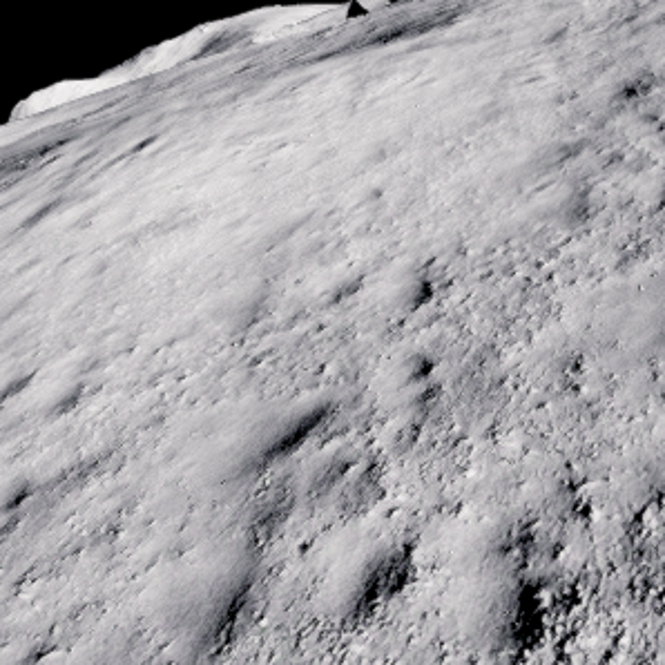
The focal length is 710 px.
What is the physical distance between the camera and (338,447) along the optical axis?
6304 millimetres

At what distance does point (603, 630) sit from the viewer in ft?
13.4

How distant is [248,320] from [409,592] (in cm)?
452

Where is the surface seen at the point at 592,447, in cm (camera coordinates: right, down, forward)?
(200, 88, 526)

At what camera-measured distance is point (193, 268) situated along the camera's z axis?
10.0 m

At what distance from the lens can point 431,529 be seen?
520 centimetres

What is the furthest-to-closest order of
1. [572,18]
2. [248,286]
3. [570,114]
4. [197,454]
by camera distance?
[572,18], [570,114], [248,286], [197,454]

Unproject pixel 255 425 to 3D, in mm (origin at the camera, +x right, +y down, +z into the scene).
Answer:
(-703, 883, 6979)

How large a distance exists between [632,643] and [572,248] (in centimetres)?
466

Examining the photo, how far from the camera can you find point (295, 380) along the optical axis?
736 centimetres

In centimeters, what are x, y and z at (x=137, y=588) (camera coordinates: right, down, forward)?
(-149, 199, 579)

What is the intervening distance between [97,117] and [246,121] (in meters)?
17.9

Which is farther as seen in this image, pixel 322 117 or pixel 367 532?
pixel 322 117

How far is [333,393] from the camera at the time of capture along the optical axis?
22.8ft

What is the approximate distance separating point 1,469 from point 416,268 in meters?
4.94

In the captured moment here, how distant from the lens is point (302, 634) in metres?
4.89

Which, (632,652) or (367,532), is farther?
(367,532)

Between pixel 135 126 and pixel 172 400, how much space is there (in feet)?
30.6

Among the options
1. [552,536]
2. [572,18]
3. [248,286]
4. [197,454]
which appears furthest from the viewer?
[572,18]

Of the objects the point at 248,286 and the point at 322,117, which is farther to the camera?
the point at 322,117

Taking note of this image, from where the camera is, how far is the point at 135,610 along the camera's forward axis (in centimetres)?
561

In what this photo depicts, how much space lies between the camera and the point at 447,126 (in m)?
11.7

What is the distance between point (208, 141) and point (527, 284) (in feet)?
27.0
